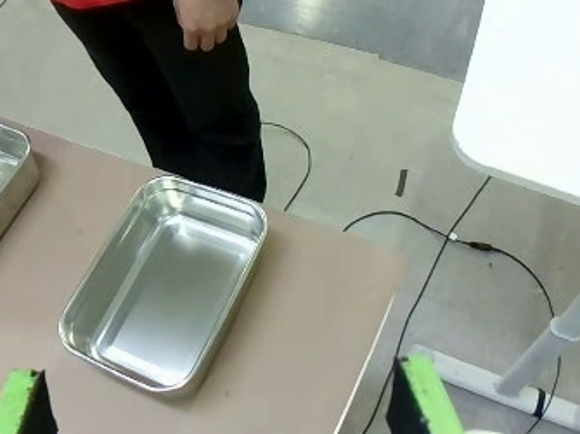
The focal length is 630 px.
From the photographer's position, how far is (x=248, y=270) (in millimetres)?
513

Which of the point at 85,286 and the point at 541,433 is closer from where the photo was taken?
the point at 85,286

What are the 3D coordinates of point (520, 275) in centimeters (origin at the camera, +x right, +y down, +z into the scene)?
(58.6, 14.8, 151.2)

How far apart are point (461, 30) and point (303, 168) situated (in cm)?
77.3

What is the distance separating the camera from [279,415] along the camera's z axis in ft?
1.633

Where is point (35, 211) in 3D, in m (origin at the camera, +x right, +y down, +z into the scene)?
(-0.263, -0.005, 0.611)

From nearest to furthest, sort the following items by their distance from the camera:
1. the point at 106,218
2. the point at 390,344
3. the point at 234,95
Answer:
1. the point at 106,218
2. the point at 234,95
3. the point at 390,344

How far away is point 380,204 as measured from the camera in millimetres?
1647

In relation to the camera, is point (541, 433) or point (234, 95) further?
point (541, 433)

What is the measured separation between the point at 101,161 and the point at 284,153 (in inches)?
44.93

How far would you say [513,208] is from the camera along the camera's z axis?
1.613 m

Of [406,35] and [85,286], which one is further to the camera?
[406,35]

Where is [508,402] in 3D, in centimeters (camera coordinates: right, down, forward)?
(50.5, 41.5, 132.8)

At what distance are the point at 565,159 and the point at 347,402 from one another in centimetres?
35.4

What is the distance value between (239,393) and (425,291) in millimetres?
1069

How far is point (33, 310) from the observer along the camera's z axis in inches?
21.79

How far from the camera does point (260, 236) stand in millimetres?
528

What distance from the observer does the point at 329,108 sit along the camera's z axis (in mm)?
1832

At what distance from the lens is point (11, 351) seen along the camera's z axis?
0.531m

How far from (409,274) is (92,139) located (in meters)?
1.028

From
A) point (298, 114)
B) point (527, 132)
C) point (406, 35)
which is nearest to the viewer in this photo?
point (527, 132)

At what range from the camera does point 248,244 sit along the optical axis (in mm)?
570

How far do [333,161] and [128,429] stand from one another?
1.303 metres
